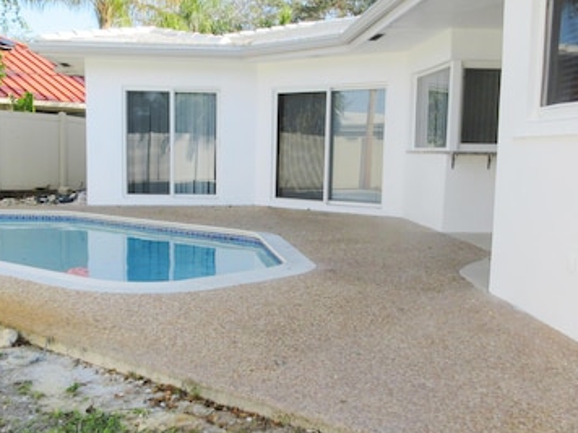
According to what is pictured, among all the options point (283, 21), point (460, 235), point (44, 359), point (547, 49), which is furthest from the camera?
point (283, 21)

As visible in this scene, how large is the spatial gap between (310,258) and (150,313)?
10.1 ft

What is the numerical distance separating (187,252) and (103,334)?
17.1ft

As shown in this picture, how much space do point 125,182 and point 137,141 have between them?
834 millimetres

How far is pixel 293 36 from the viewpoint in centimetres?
1378

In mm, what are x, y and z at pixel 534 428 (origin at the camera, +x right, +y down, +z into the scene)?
(1192, 1034, 3415)

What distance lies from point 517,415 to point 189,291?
3520 millimetres

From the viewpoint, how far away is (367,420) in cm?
346

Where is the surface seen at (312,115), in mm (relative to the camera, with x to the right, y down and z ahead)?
(434, -1880, 13461)

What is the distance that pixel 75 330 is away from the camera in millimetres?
4984

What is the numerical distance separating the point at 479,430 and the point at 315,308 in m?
2.55

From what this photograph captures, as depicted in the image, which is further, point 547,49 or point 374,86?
point 374,86

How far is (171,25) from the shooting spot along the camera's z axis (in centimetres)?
2573

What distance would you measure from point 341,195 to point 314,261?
5336 millimetres

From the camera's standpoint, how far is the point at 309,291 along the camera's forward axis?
6507mm

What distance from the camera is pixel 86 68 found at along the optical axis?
13.7 meters

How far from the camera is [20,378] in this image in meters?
4.21

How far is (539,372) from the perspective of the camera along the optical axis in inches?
169

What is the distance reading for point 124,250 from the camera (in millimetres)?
10243

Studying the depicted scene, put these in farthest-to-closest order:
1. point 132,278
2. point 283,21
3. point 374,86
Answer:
point 283,21, point 374,86, point 132,278

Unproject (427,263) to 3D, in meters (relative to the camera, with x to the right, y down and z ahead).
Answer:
(1.56, 0.54, 7.99)

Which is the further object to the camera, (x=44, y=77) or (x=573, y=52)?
(x=44, y=77)

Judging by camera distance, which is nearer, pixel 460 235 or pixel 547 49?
pixel 547 49
